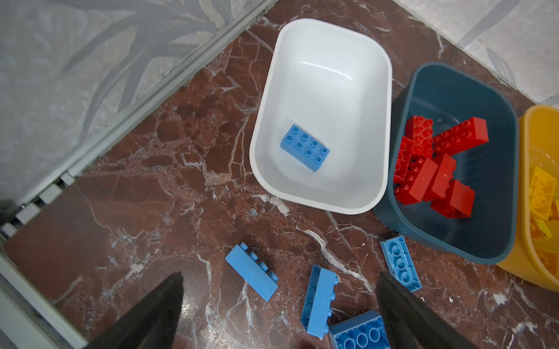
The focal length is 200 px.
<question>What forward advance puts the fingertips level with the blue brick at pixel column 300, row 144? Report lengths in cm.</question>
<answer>20</answer>
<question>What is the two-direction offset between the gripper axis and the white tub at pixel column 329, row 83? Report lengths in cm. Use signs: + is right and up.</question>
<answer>[9, 7]</answer>
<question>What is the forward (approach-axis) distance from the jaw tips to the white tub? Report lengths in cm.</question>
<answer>29</answer>
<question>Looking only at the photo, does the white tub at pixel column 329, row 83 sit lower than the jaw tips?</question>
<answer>no</answer>
